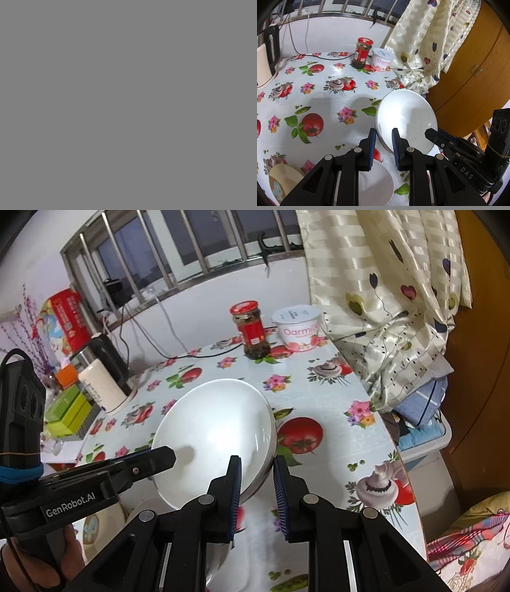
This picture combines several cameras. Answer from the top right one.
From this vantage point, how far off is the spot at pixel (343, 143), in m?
0.211 meters

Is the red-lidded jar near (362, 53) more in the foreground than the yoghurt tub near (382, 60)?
yes

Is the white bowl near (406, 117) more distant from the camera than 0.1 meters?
yes

